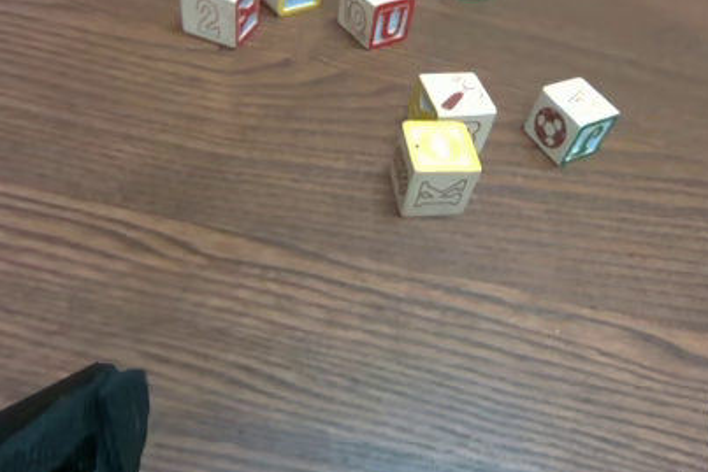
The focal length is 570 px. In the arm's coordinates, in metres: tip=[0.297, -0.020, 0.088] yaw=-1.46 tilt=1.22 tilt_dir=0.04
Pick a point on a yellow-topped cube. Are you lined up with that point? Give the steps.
Yellow-topped cube: pixel (438, 165)
Spot straight below the gripper: below the image
Error right in the image ≈ 0.027 m
Error up in the image ≈ 0.130 m
Image right, in the arm's axes = (cos(yaw), sin(yaw)) = (cos(-1.46), sin(-1.46)) = (0.111, -0.994)
Image up, in the arm's axes = (-sin(yaw), cos(yaw)) = (0.994, 0.111)
Move = error right × image right + error up × image up = 0.027 × (0.111, -0.994) + 0.130 × (0.994, 0.111) = (0.132, -0.012) m
Goal = tip + move = (0.297, -0.020) + (0.132, -0.012) = (0.429, -0.032) m
Distance to move = √(0.132² + (-0.012)²) = 0.133 m
Lined up (within 0.02 m)? 0.133 ≥ 0.02, so no
